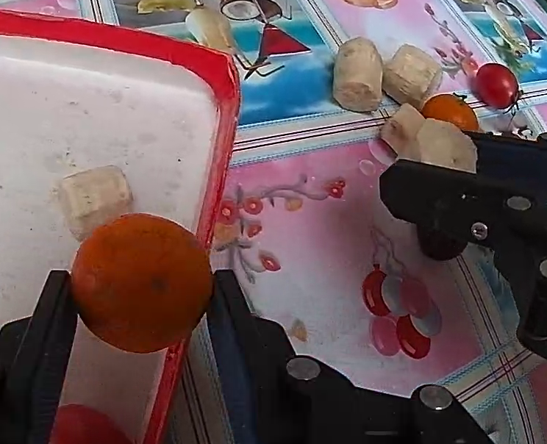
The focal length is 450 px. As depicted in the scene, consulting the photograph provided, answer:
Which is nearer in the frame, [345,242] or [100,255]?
[100,255]

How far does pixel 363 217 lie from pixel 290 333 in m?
0.068

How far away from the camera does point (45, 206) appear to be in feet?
0.563

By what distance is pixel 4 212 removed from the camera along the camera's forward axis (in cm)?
16.5

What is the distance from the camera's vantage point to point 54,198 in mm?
174

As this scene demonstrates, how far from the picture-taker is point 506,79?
26.7 cm

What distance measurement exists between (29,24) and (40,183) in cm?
8.6

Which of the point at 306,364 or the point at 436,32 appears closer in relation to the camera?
the point at 306,364

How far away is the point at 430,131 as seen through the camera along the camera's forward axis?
0.139m

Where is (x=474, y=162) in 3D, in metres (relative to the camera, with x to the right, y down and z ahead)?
(0.068, -0.017, 0.139)

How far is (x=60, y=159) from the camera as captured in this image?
183 millimetres

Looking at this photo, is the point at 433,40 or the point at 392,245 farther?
the point at 433,40

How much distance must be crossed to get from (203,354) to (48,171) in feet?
0.337

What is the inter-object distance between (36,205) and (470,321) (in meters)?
0.207

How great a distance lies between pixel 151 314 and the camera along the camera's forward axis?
0.331ft

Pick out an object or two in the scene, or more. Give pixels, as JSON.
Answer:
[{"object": "dark fruit", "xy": [442, 248]}]

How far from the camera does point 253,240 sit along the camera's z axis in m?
0.194

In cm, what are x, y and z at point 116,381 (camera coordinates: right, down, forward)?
(-5.3, 5.9, 15.1)
